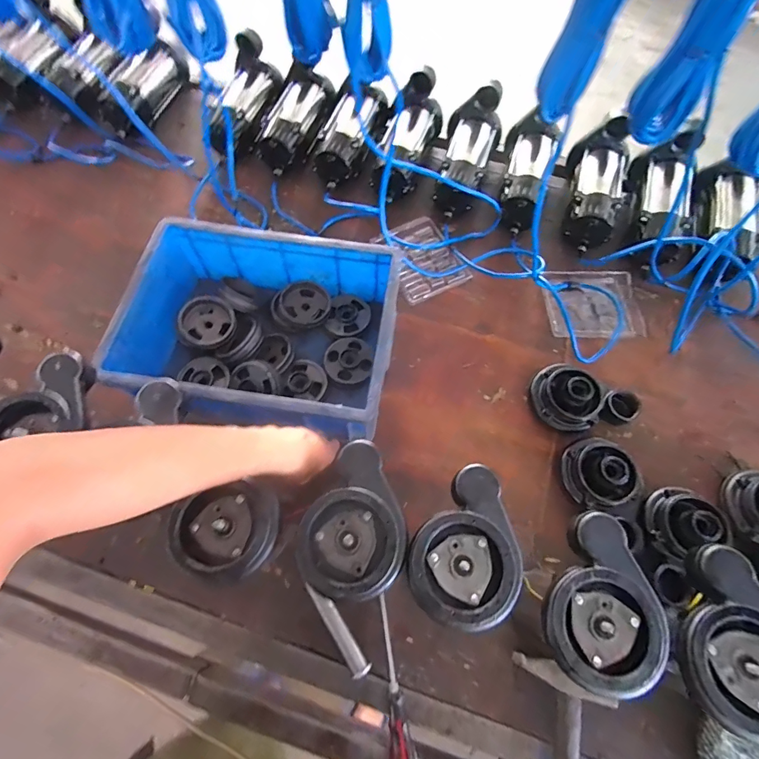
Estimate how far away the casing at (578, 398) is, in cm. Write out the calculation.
Edges: (531, 379), (630, 422)
Actual span ≈ 17.8 cm
Span in pixels = sqrt((630 - 531)^2 + (422 - 379)^2) = 108 px
Focal length ≈ 410 px
Depth = focal length * actual span / span in pixels = 410 * 17.8 / 108 = 67.6 cm
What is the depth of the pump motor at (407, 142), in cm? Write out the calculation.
Edges: (433, 70), (375, 190)
Actual span ≈ 29.0 cm
Span in pixels = sqrt((433 - 375)^2 + (190 - 70)^2) = 133 px
Depth = focal length * actual span / span in pixels = 410 * 29.0 / 133 = 89.4 cm
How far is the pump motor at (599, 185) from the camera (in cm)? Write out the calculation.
Edges: (603, 122), (594, 249)
Actual span ≈ 26.1 cm
Span in pixels = sqrt((603 - 594)^2 + (249 - 122)^2) = 127 px
Depth = focal length * actual span / span in pixels = 410 * 26.1 / 127 = 84.3 cm
